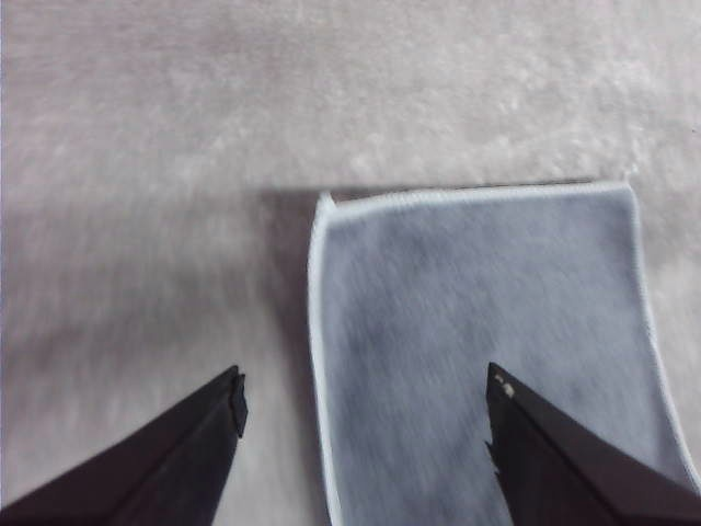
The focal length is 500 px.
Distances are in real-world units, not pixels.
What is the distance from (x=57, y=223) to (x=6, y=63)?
5.3 centimetres

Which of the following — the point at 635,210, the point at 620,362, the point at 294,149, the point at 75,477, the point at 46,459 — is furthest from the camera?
the point at 635,210

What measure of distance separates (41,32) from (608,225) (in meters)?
0.313

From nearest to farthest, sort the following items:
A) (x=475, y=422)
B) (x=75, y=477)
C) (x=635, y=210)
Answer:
(x=75, y=477) → (x=475, y=422) → (x=635, y=210)

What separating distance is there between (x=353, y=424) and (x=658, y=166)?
326mm

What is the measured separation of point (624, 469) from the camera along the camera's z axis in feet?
0.264

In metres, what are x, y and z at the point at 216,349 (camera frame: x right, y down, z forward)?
(-0.051, 0.030, 0.172)

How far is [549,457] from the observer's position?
0.089 meters

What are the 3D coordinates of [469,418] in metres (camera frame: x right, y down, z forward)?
(0.047, 0.071, 0.226)

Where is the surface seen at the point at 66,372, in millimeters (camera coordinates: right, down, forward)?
(-88, 32, 147)

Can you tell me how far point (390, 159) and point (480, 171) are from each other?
6.0 centimetres

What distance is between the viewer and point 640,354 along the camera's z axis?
12.44 inches

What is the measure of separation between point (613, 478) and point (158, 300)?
0.139m

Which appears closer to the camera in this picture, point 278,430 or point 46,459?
point 46,459

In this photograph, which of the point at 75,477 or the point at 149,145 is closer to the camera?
the point at 75,477

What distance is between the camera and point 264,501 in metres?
0.171

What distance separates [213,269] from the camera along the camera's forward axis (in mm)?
177

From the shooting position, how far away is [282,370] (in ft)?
0.603

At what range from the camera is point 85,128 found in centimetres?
16.3

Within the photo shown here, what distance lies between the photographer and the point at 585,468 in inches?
3.18

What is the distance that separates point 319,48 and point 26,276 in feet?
0.485

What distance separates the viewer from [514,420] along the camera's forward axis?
0.339 feet

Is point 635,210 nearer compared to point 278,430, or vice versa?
point 278,430
